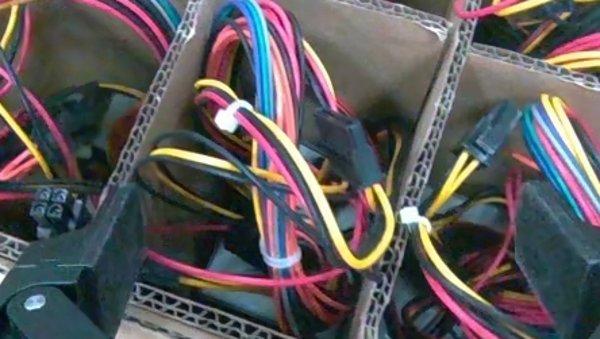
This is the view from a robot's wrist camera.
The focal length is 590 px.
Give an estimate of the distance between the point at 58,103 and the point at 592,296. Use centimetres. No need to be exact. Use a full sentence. distance from the point at 58,103 to the point at 592,296 is roughly 17 centimetres
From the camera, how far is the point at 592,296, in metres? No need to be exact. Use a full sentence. The depth of the point at 592,296 is 0.12 metres.
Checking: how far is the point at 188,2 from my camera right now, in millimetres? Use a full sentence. The depth of the point at 188,2 is 201 millimetres.
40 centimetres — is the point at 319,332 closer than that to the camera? yes
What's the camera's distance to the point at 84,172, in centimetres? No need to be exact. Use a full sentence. The point at 84,172 is at a depth of 21 centimetres.
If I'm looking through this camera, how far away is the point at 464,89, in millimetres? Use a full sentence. In camera coordinates, the point at 464,89 has a depth of 189 millimetres.
